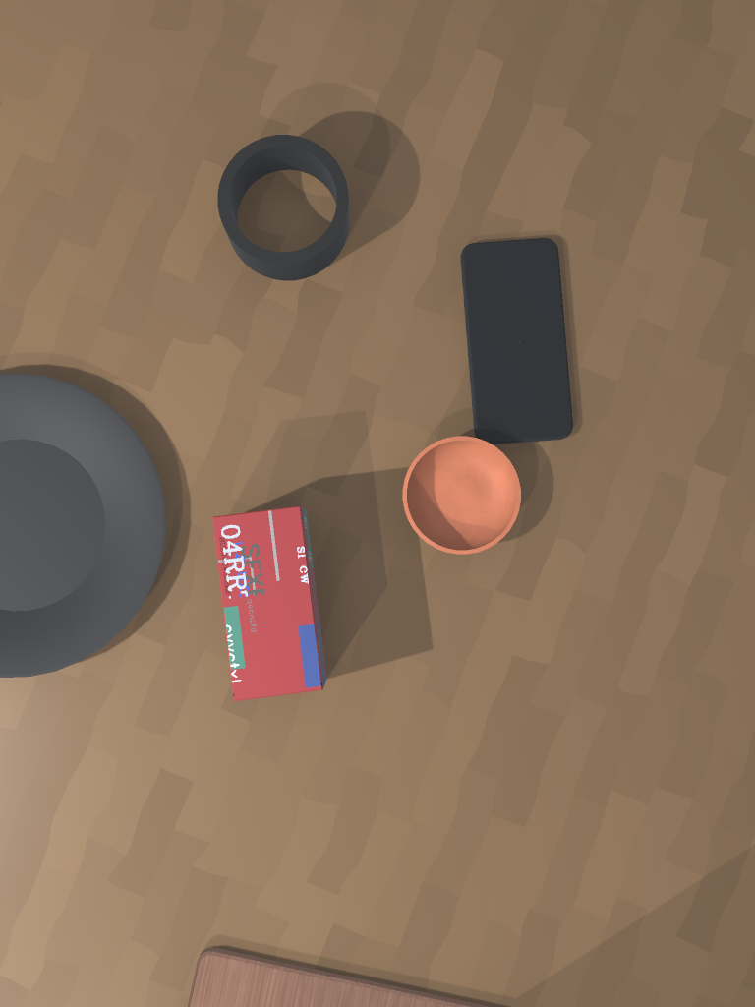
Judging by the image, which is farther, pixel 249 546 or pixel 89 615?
pixel 89 615

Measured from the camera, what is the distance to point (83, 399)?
81.8cm

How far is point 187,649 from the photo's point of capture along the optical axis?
32.48 inches

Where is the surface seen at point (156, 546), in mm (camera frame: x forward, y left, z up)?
(813, 159, -31)

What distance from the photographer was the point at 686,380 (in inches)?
32.99

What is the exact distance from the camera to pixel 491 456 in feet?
2.692

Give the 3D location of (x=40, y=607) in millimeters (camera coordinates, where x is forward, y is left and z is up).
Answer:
(822, 246, -76)

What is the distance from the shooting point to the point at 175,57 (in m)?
0.848

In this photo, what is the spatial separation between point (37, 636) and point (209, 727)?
0.140m

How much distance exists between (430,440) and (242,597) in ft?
0.614

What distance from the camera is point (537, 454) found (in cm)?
83.4

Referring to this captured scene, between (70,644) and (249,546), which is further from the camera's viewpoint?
(70,644)

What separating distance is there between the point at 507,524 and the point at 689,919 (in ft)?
1.039

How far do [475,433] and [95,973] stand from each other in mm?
478

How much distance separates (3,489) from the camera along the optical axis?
82.6 cm

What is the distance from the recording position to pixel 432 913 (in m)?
0.816
